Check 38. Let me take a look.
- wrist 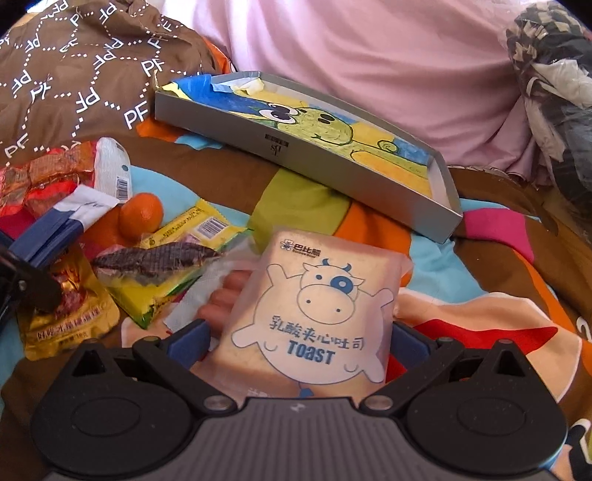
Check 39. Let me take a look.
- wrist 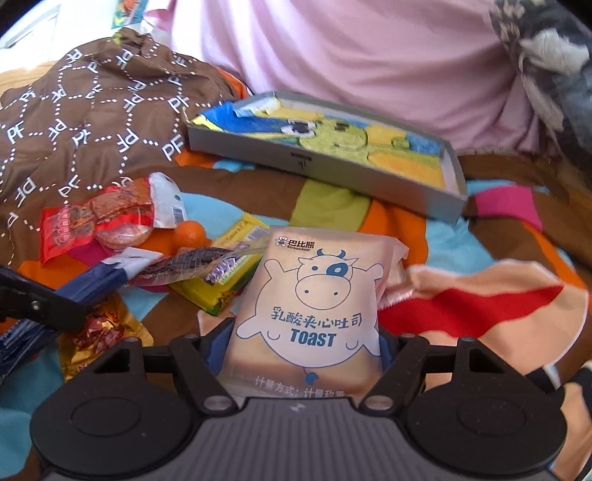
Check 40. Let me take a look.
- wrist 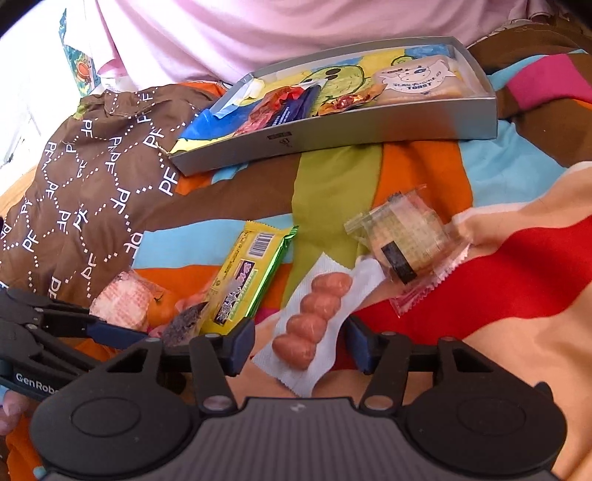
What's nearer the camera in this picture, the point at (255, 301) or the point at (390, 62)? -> The point at (255, 301).
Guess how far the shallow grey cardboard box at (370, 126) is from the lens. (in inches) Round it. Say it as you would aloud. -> Seven inches.
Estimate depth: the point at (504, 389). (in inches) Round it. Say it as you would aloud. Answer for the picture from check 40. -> Two inches.
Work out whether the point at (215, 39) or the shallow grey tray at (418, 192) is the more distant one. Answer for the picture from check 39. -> The point at (215, 39).
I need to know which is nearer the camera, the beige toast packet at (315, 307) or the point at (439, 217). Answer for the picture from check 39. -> The beige toast packet at (315, 307).
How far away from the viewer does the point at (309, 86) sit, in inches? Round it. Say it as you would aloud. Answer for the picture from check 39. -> Eighteen inches.
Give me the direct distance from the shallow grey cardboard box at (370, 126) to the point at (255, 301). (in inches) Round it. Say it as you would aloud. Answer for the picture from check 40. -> Six inches.
